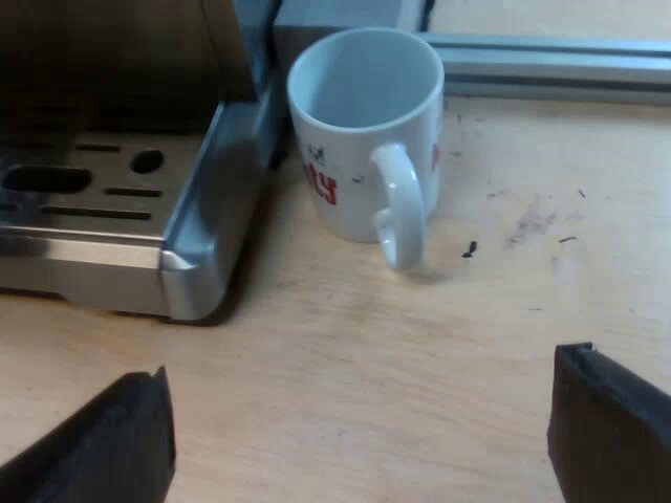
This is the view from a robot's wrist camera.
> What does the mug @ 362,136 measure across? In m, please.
Best guess: 0.078 metres.
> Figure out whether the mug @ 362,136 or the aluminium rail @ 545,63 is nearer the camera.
the mug
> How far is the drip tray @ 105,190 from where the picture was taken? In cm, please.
The camera is 36.4 centimetres from the drip tray @ 105,190.
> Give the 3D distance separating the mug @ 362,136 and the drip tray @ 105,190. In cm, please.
Straight line: 15.3 centimetres.
